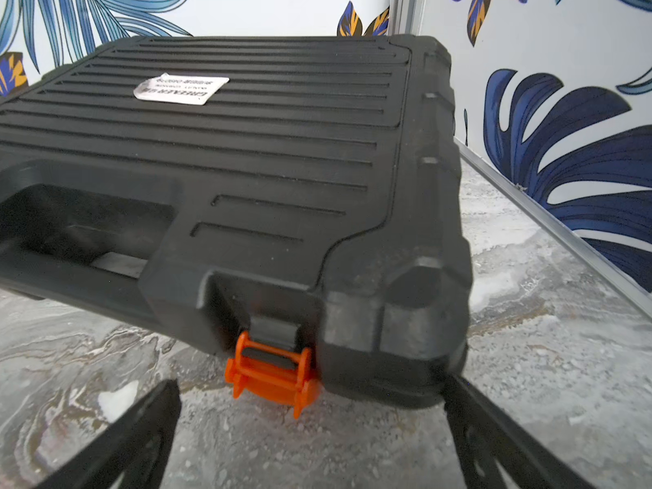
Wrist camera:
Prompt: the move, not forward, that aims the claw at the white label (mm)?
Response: 95 to the left, 89 up

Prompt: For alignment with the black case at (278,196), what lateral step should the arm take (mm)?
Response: 17 to the left

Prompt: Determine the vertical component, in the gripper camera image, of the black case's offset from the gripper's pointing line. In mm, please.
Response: 49 up

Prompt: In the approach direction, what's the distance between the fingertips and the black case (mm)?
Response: 55

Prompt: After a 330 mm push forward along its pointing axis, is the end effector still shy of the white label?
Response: No.

